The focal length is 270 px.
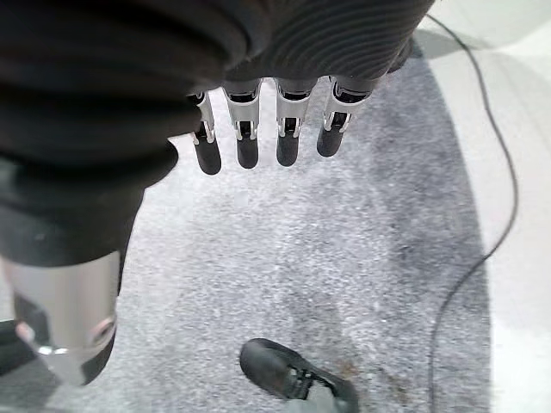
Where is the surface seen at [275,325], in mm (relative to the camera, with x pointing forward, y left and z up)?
(490, -22, -188)

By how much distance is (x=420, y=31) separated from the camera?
2.535 ft

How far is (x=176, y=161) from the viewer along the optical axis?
0.217 feet

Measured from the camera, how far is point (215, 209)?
0.60m

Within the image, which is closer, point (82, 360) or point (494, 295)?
point (82, 360)

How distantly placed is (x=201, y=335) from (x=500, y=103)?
2.738 feet

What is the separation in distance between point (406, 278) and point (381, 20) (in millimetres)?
507

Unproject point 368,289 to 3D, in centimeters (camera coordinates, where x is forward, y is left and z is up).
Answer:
(49.6, -19.0, -12.4)

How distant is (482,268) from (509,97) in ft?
1.47

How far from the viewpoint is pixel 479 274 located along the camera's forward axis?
48.7cm

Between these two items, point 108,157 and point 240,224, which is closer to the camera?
point 108,157

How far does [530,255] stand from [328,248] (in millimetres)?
358

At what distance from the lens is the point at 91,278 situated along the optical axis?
57 mm

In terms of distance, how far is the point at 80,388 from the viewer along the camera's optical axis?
502mm

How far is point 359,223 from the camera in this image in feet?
1.80

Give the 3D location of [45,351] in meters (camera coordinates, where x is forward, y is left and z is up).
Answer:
(0.062, 0.050, -0.030)

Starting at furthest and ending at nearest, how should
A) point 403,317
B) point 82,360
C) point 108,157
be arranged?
1. point 403,317
2. point 82,360
3. point 108,157

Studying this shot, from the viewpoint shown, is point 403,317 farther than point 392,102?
No

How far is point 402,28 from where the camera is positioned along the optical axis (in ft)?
0.25

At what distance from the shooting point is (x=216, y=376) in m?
0.47

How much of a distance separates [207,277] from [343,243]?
0.28 metres

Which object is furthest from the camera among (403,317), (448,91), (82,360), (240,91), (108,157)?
(448,91)

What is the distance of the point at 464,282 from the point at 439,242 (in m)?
0.08
